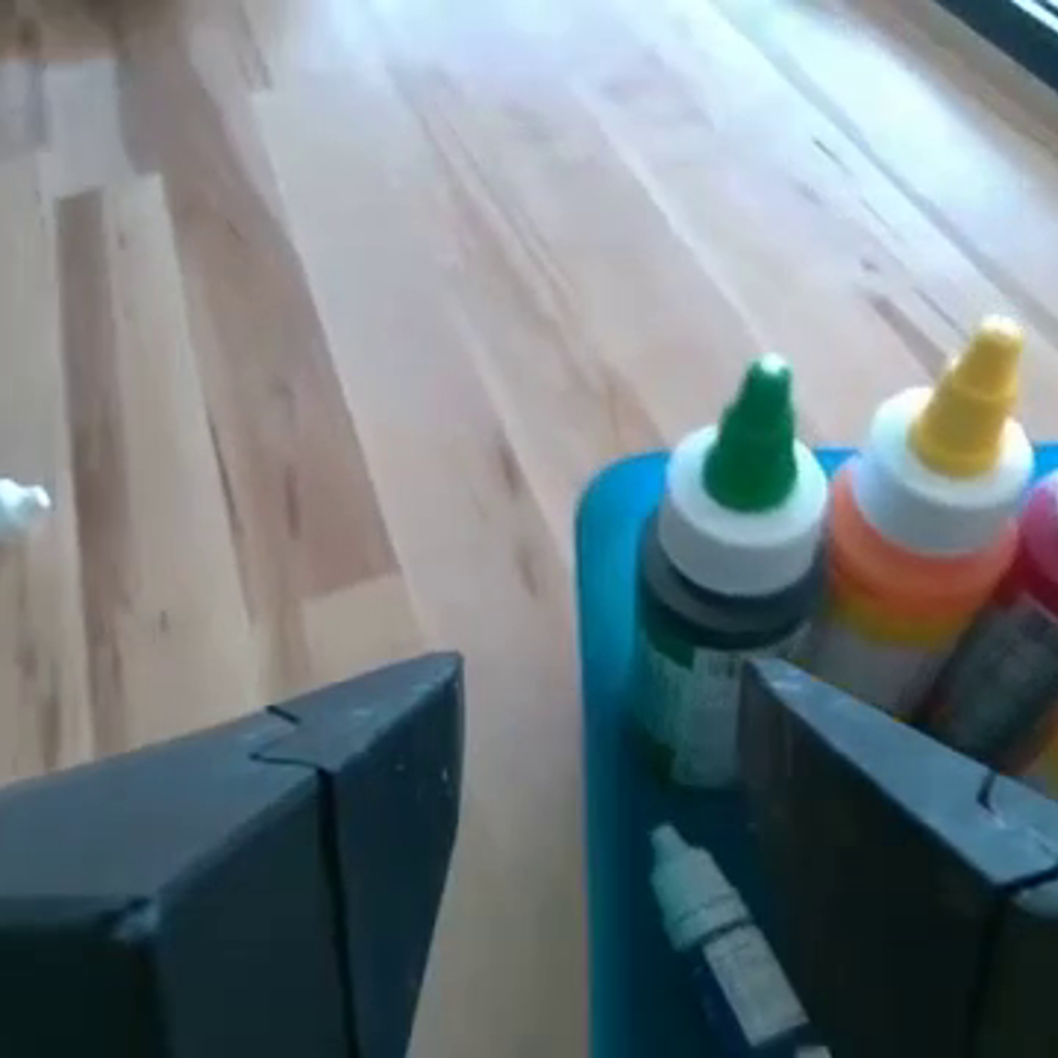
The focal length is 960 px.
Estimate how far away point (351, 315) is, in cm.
34.0
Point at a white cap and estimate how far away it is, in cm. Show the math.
Location: (697, 897)
Endpoints: (658, 826), (711, 934)
Span in the image = √((711 - 658)² + (934 - 826)²) = 120 px
Physical span ≈ 2.4 cm
Depth = focal length · physical span / span in the image = 960 · 2.4 / 120 = 19.2 cm
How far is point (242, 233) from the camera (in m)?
0.37
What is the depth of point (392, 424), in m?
0.31
